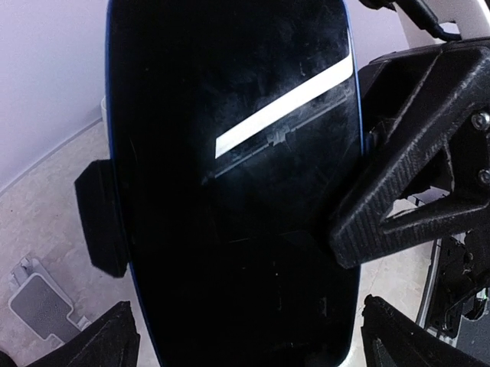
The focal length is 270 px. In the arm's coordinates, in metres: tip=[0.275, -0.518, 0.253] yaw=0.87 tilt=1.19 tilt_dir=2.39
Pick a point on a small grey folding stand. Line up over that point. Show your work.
Small grey folding stand: at (40, 302)
Going straight down, the gripper lands at: (249, 317)
Gap right in the image ≈ -0.227 m
Gap up in the image ≈ 0.029 m
Image right, in the arm's axes = (cos(yaw), sin(yaw)) = (cos(0.87), sin(0.87)) = (0.645, 0.764)
Image up, in the arm's axes = (-sin(yaw), cos(yaw)) = (-0.764, 0.645)
Move = gap right * image right + gap up * image up = -0.227 * (0.645, 0.764) + 0.029 * (-0.764, 0.645) = (-0.169, -0.155) m
Goal = tip + move = (0.275, -0.518) + (-0.169, -0.155) = (0.106, -0.673) m
Distance to move = sqrt((-0.169)^2 + (-0.155)^2) = 0.229 m
Already lined up (within 0.02 m)? 0.229 >= 0.02, so no
